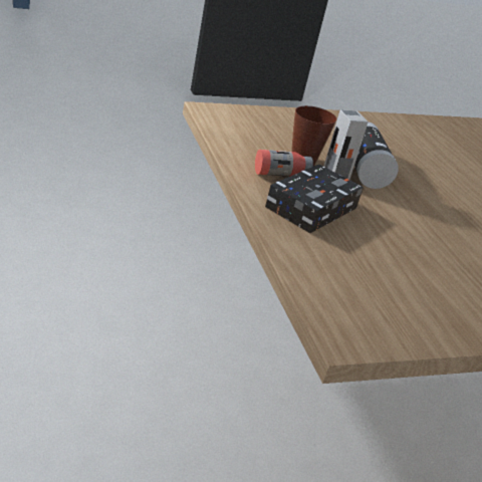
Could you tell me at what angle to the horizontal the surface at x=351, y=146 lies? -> 90 deg
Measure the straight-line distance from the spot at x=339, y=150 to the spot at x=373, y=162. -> 6.6 centimetres
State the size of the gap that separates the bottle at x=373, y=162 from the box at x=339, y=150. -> 1.1 centimetres
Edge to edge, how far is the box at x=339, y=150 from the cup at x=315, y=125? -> 0.8 centimetres
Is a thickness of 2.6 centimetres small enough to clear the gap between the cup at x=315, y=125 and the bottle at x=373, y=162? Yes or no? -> Yes
